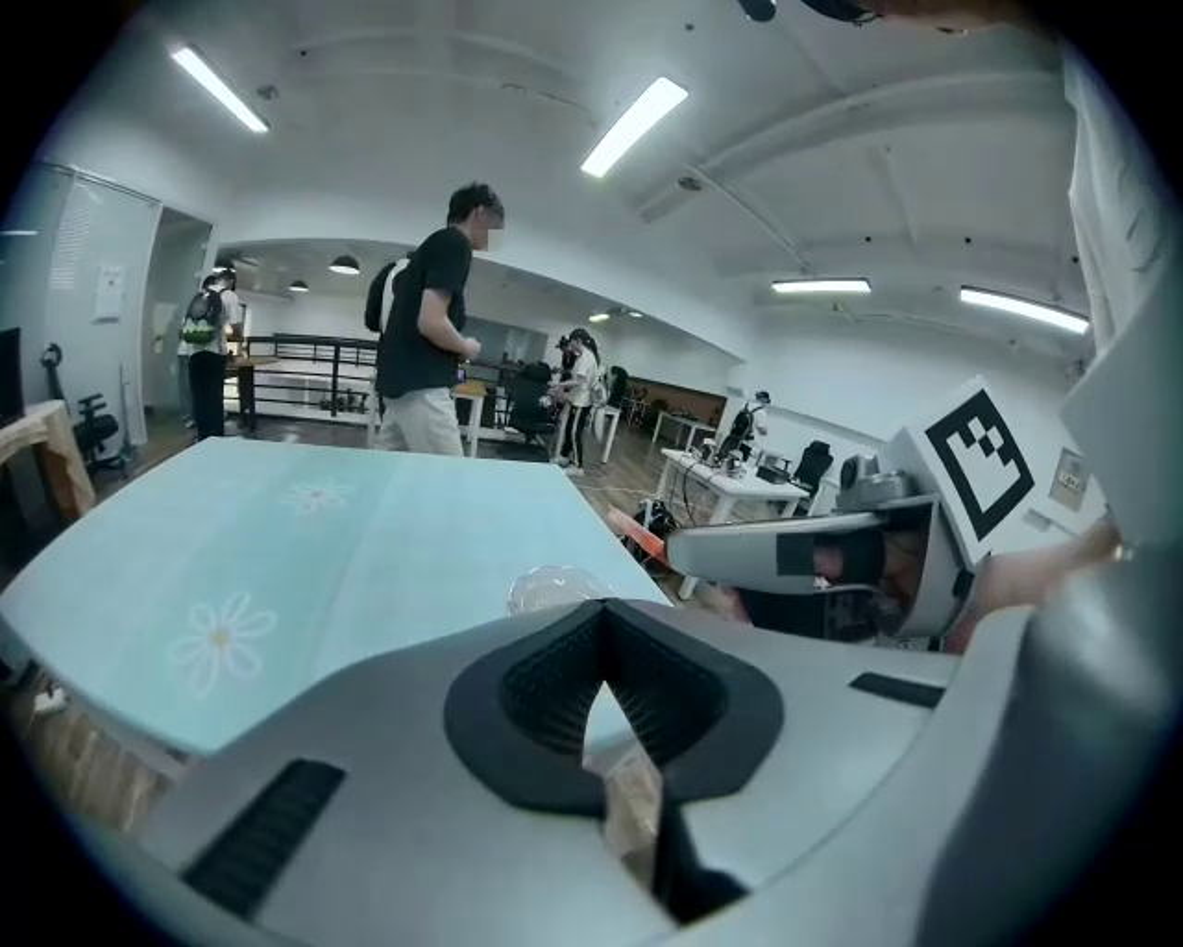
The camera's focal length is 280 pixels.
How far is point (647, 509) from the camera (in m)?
1.649
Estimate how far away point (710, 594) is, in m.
1.588
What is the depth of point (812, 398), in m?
3.335
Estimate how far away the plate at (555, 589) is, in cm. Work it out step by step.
True size ≈ 13.5 cm
Edges: (509, 594), (599, 579)
Size in pixels = √((599 − 509)² + (594 − 579)²) = 91 px
Distance from the camera = focal length × true size / size in pixels = 280 × 13.5 / 91 = 41.5 cm
